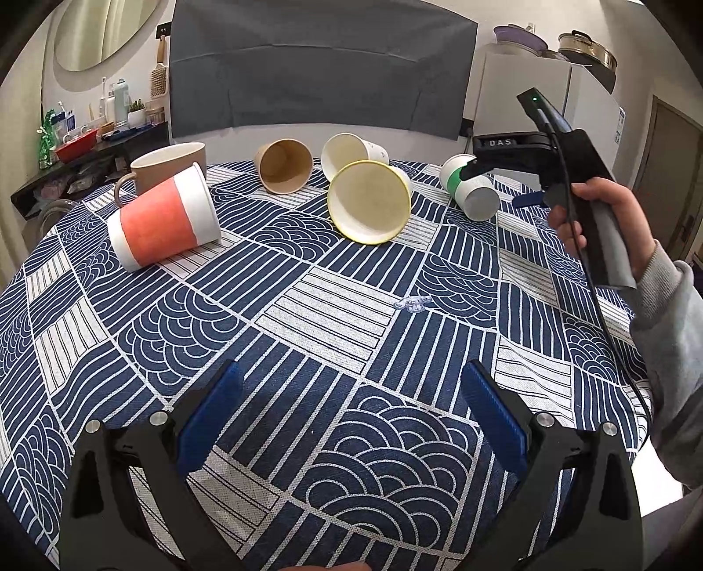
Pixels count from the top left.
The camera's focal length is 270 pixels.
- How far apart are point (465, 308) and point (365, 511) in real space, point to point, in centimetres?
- 16 cm
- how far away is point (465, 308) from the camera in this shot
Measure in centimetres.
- 19 cm
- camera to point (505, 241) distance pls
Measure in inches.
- 12 in
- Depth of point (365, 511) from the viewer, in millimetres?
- 87 mm
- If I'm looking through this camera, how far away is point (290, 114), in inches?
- 32 in
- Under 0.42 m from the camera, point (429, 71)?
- No
